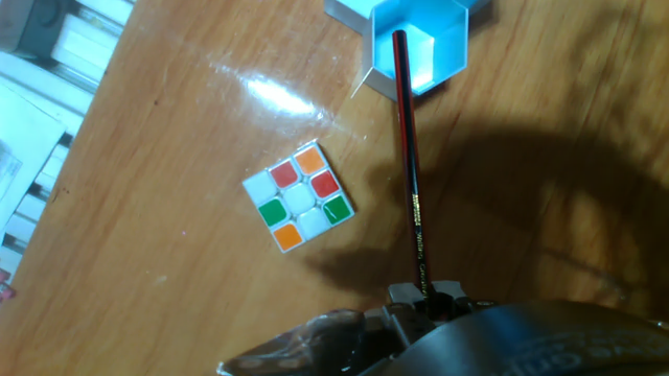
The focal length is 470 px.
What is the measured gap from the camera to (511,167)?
1.203ft

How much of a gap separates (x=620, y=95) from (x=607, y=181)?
66mm

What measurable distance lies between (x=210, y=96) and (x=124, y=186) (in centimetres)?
9.4

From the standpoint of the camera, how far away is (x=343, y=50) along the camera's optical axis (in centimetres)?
35.2

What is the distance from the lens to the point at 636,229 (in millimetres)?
377

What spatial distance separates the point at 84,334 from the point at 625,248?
1.413 ft

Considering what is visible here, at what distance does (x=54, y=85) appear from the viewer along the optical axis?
34.8cm

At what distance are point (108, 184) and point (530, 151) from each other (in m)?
0.322

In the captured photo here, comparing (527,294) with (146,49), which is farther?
(527,294)

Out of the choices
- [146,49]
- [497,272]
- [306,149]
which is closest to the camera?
[306,149]

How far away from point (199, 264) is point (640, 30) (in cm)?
38.0

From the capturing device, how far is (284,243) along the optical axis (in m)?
0.309

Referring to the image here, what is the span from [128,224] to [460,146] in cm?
26.0

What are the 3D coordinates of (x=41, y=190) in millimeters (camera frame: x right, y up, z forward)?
(-225, 0, 357)

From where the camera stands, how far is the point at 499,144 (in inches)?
14.34

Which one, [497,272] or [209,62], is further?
[497,272]

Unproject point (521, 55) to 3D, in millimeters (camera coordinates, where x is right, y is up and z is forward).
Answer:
(135, 102, 357)

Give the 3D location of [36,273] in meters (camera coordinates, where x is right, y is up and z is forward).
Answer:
(-0.233, -0.063, 0.362)

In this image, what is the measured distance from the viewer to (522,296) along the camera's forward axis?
1.244 feet

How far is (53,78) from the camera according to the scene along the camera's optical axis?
1.141ft

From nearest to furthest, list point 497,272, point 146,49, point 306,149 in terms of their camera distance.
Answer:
point 306,149 < point 146,49 < point 497,272

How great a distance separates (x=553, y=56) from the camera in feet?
1.175
